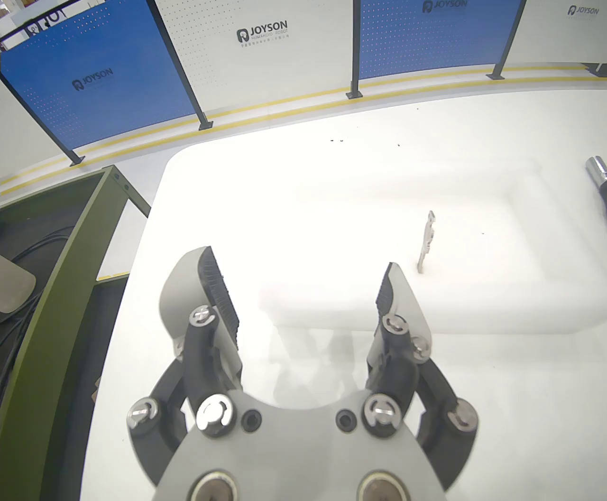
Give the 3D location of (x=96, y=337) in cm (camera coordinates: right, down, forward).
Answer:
(-24.4, 9.0, 25.7)

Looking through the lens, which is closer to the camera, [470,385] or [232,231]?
[470,385]

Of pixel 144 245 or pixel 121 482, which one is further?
pixel 144 245

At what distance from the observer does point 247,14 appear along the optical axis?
5.383 feet

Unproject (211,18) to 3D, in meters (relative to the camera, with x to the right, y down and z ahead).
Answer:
(-0.695, -1.909, 1.636)

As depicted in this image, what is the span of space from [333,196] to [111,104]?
2.92 metres

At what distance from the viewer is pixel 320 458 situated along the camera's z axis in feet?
0.17

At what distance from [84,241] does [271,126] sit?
6.830ft

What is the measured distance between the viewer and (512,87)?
6.161ft

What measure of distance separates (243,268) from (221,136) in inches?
89.99

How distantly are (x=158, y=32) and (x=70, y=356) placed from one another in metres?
2.53

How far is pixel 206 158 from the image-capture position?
1.171ft

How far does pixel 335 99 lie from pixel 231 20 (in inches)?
41.62

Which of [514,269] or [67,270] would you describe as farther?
[67,270]

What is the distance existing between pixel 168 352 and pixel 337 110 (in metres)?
2.36

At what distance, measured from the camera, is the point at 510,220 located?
20.7 centimetres

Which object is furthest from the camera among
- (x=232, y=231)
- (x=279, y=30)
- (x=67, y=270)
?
(x=279, y=30)

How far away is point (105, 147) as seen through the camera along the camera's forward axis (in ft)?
7.67

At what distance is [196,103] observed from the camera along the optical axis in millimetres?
2112

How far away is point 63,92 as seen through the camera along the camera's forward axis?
73.07 inches

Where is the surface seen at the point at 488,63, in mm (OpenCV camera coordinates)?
(1828, -1925, 1977)

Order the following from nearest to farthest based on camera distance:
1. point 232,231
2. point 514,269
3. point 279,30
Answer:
point 514,269 → point 232,231 → point 279,30

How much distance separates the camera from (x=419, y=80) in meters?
2.09
